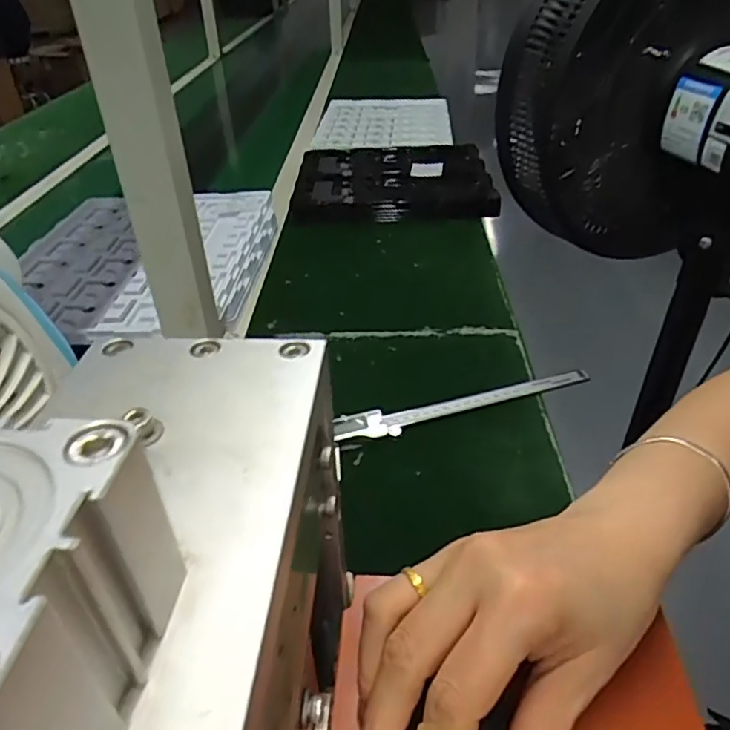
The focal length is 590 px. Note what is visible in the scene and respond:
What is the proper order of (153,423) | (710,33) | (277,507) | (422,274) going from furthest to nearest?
(422,274), (710,33), (153,423), (277,507)

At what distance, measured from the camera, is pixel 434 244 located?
815 millimetres

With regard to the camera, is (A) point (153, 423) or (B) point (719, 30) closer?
(A) point (153, 423)

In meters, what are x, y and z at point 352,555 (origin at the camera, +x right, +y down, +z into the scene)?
(-0.010, 0.150, 0.467)

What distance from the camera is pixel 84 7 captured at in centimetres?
37.5

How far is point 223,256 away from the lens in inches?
29.10

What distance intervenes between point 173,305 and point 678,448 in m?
0.387

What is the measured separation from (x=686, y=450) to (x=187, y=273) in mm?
376

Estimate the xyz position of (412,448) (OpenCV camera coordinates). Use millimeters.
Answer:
(40, 70, 499)

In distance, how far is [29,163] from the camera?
131.7 cm

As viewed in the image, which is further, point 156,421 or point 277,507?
point 156,421

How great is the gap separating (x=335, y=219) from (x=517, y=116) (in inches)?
14.03

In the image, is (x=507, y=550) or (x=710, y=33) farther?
(x=710, y=33)

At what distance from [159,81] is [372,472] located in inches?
12.90

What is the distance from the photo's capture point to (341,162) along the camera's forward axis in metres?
1.047

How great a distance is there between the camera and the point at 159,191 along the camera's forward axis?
0.449m

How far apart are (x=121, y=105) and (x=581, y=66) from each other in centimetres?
37.6

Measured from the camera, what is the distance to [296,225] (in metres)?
0.839

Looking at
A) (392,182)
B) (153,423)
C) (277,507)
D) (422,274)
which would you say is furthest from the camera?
(392,182)

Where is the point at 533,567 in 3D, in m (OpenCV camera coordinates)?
(0.060, 0.071, 0.210)

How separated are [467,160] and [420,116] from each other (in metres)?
0.450

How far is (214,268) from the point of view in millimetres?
714

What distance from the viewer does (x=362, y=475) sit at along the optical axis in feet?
1.582
